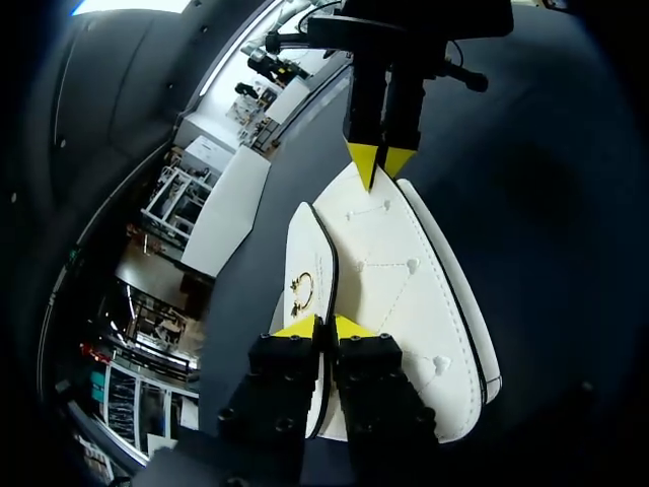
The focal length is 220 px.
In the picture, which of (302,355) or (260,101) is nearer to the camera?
(302,355)

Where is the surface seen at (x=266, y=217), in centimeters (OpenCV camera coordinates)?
(-14.2, -5.9, 51.0)

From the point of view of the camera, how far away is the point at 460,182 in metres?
0.148

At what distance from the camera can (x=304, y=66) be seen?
3706 millimetres

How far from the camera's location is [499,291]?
95 mm

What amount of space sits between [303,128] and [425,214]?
26.14 inches

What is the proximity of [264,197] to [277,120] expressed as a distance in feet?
3.316

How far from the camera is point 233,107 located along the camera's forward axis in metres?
4.386

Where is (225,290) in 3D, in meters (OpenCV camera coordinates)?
(-0.269, 0.133, 0.533)

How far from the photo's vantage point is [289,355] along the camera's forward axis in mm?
73

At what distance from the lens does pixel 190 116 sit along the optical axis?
416.7 cm

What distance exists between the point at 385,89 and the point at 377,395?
0.158m

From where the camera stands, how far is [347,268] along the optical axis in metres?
0.148

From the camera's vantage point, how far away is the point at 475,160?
0.142m

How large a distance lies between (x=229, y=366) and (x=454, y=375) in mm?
395

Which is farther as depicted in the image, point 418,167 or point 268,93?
point 268,93

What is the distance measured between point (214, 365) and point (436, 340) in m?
0.500

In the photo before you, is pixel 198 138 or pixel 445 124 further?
pixel 198 138

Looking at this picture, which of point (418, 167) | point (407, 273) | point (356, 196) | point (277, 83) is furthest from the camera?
point (277, 83)

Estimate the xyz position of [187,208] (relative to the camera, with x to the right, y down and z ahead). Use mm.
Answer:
(-2410, -586, 3195)

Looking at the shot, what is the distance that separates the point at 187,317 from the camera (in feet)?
11.445

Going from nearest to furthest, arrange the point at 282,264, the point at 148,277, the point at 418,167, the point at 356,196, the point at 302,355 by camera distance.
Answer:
the point at 302,355 < the point at 356,196 < the point at 418,167 < the point at 282,264 < the point at 148,277

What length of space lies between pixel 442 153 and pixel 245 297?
397 mm
